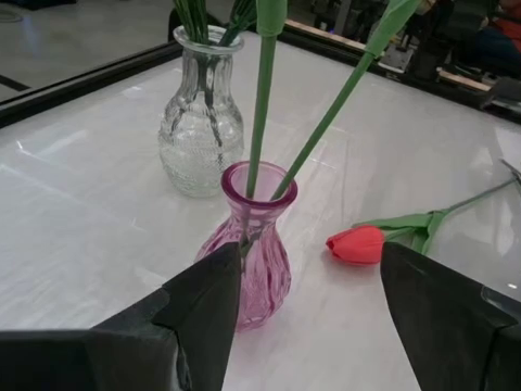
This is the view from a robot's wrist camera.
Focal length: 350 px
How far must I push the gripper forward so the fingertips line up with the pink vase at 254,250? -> About 7.0 centimeters along the axis.
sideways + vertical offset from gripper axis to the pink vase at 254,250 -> You'd move 2.4 centimeters left and 3.4 centimeters down.
